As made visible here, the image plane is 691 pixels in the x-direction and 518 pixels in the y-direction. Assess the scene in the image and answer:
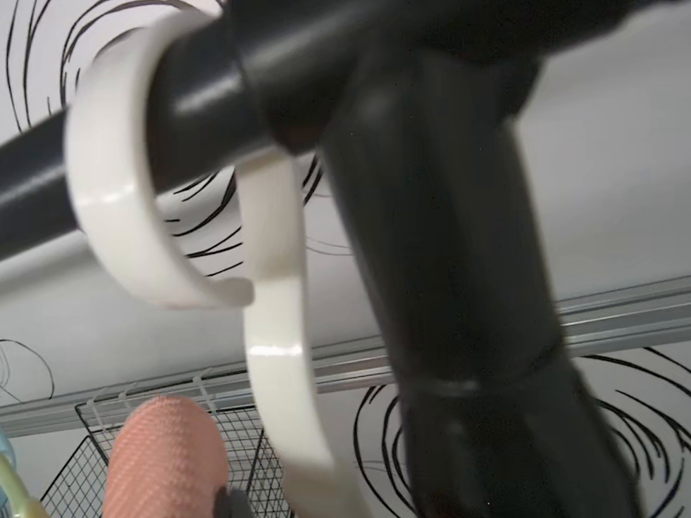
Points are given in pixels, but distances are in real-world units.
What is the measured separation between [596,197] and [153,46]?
0.402 meters

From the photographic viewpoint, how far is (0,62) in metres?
0.376

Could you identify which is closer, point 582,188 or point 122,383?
point 582,188

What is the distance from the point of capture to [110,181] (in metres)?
0.056

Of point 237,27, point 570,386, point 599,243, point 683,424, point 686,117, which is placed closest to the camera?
point 237,27

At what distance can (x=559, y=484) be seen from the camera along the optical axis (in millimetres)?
74

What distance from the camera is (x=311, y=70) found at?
54mm

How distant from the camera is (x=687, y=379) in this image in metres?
0.473

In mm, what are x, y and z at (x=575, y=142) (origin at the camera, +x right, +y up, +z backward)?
(152, 77, -391)

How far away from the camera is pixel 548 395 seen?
0.072 metres

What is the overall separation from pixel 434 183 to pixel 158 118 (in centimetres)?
3.5

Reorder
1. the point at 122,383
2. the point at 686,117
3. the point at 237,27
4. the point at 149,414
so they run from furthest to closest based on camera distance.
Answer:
the point at 122,383 → the point at 686,117 → the point at 149,414 → the point at 237,27

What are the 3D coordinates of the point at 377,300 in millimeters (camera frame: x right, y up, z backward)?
(4, -5, -70)

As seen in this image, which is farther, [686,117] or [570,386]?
[686,117]

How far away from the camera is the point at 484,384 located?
0.070 meters

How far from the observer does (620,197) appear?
1.336 ft

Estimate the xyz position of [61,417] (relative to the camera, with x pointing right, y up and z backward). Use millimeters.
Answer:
(-368, -197, -547)

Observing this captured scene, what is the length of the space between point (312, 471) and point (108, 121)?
0.080 metres

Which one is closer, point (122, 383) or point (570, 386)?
point (570, 386)

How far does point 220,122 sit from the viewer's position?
58mm

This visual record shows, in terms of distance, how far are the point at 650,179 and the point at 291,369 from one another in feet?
1.239

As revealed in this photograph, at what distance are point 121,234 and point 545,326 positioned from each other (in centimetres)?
5.7

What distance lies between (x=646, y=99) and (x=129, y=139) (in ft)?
1.296
